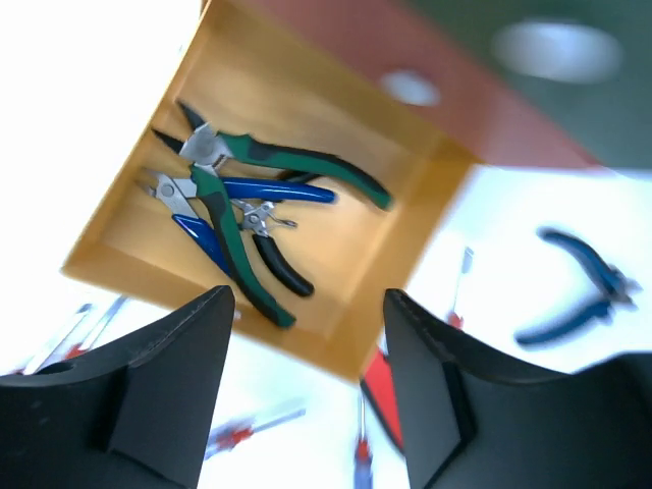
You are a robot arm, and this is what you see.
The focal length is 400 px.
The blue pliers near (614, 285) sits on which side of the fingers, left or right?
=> right
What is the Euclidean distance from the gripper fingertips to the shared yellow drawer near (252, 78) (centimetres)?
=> 18.4 centimetres
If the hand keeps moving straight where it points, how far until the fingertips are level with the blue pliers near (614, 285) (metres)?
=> 0.155 metres
